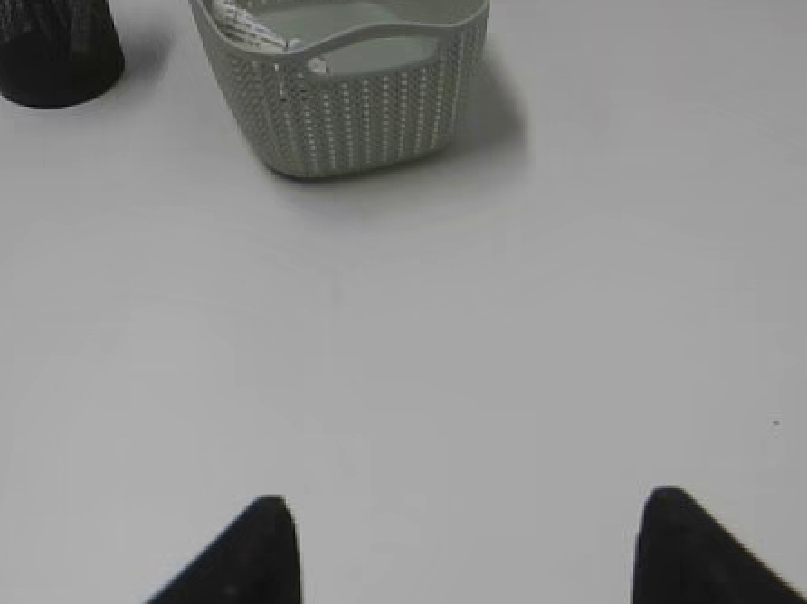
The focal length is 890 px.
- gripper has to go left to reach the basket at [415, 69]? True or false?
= true
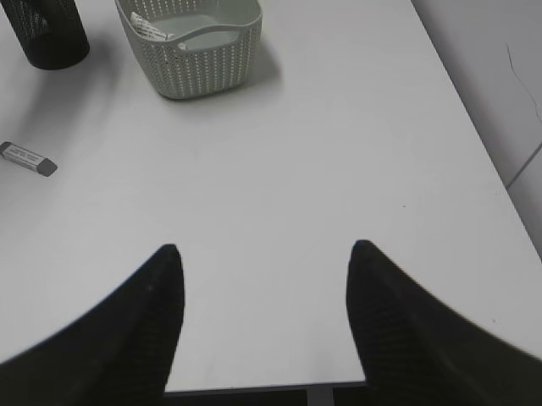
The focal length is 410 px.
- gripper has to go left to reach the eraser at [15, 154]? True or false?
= true
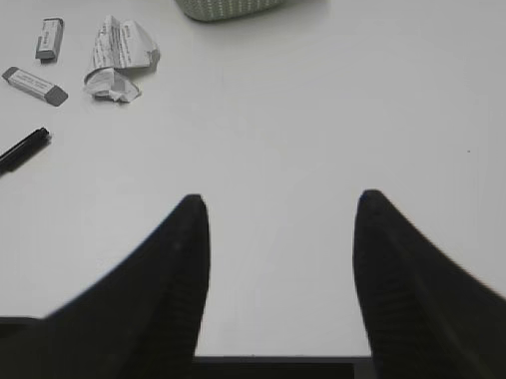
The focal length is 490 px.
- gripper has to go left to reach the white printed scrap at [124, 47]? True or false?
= true
